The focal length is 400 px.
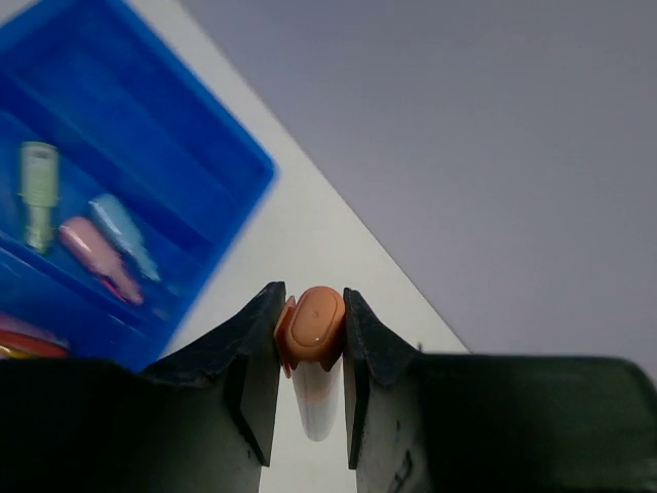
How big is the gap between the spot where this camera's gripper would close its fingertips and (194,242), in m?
0.234

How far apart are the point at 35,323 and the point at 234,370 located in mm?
300

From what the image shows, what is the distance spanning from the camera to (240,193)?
37.4 cm

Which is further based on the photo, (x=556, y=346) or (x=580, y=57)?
(x=556, y=346)

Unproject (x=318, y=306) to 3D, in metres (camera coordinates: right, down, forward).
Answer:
(-0.003, 0.017, 0.121)

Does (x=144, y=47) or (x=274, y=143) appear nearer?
(x=144, y=47)

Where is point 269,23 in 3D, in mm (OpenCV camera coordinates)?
(-58, -222, 392)

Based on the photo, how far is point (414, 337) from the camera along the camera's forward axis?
0.642m

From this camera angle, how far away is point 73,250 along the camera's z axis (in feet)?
1.021

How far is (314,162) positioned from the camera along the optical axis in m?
0.523

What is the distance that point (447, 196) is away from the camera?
476mm

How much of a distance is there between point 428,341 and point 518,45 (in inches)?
18.55

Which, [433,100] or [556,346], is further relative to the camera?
[556,346]

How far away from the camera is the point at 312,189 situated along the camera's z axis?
52.1cm

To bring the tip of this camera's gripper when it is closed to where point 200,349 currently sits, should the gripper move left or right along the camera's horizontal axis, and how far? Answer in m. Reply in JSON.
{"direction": "left", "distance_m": 0.021}

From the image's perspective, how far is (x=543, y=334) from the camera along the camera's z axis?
62.0 centimetres

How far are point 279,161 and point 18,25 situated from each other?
27.7cm

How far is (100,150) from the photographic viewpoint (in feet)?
0.951

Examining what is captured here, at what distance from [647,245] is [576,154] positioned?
0.462 feet

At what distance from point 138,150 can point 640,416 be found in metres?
0.399

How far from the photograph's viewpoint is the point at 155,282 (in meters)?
0.354

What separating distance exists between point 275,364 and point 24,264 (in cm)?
27.3

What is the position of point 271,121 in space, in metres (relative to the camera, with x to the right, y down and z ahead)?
(-0.069, -0.155, 0.485)

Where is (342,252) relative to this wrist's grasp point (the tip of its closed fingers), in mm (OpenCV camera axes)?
(25, -14, 397)

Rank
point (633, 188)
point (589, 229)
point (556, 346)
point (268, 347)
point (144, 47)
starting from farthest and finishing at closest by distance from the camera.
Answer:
point (556, 346)
point (589, 229)
point (633, 188)
point (144, 47)
point (268, 347)

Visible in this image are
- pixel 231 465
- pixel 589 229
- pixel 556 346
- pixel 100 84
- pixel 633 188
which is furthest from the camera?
pixel 556 346

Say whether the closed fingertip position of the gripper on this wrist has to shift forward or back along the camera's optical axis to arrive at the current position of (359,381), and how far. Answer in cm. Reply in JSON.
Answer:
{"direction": "back", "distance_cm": 8.5}
